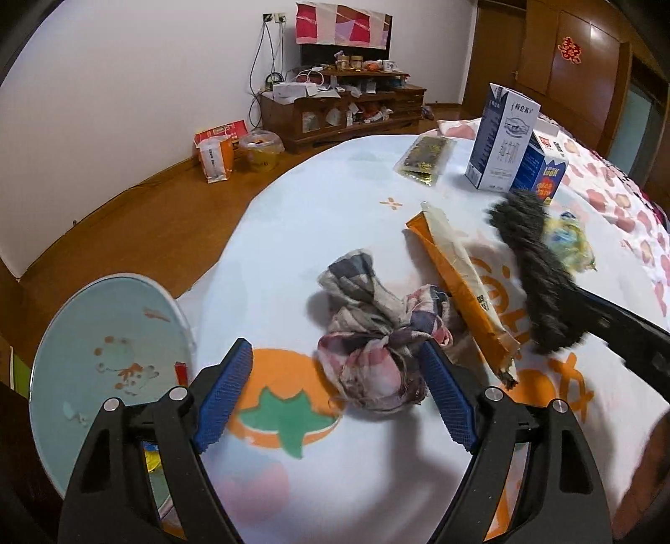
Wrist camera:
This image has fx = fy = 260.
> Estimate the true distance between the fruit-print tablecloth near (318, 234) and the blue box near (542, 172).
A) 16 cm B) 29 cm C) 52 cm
B
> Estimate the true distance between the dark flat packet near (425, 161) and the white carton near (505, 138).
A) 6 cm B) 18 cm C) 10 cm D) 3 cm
C
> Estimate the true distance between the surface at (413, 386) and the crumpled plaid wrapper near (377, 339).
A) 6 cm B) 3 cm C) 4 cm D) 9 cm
B
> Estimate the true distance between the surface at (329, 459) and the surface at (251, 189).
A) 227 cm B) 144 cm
B
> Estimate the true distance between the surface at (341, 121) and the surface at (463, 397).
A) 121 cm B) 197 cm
B
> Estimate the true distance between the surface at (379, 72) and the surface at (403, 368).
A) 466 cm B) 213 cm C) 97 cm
B
